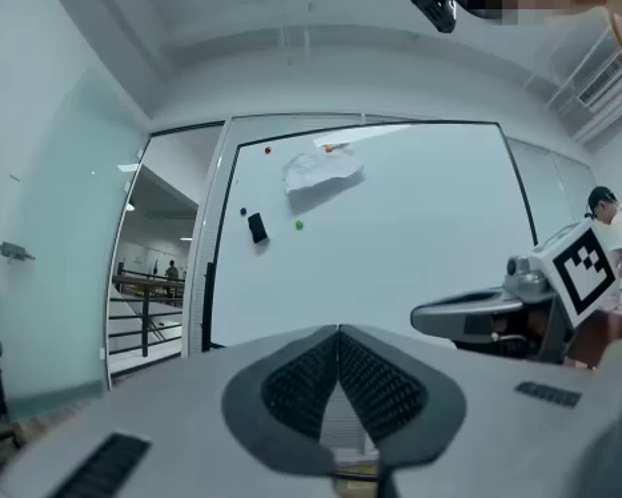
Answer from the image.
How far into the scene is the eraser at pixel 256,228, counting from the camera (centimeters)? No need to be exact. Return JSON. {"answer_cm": 65}
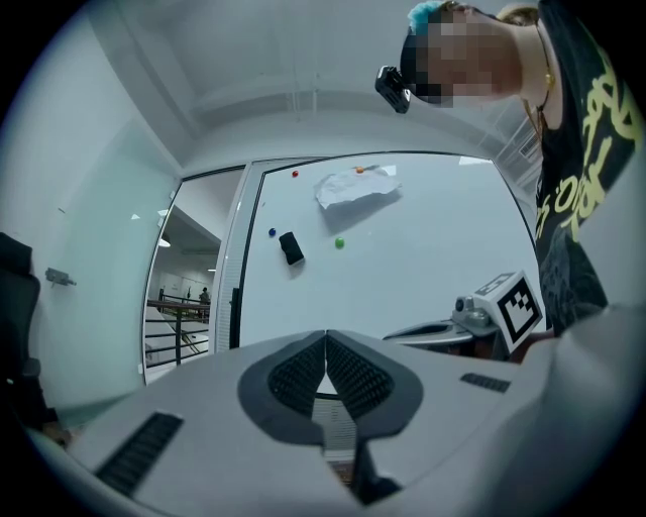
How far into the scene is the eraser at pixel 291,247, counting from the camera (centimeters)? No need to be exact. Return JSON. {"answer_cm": 44}
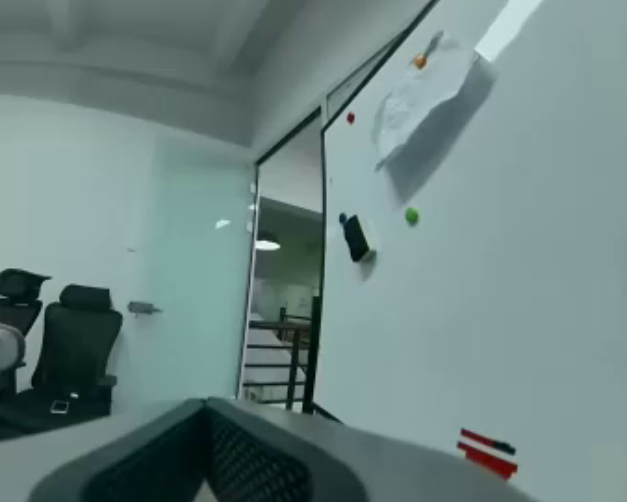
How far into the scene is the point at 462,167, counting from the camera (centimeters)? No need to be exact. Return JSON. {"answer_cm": 39}
